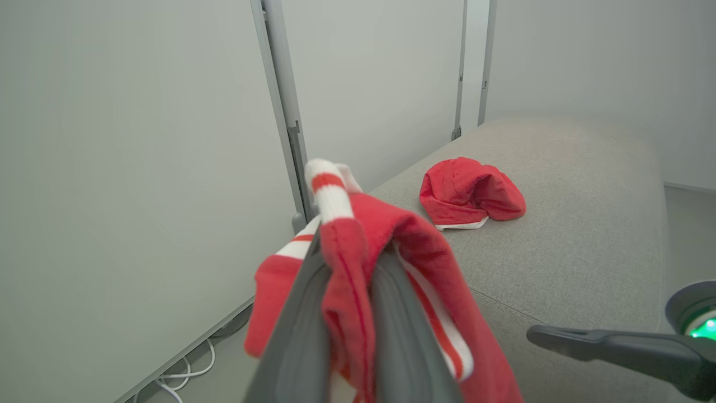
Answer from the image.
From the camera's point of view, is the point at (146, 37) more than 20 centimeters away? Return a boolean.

true

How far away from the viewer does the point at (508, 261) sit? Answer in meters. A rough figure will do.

0.40 meters

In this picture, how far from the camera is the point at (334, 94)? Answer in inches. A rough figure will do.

32 inches

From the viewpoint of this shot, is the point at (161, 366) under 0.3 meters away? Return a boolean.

false

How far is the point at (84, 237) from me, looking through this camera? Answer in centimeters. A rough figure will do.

44 centimeters

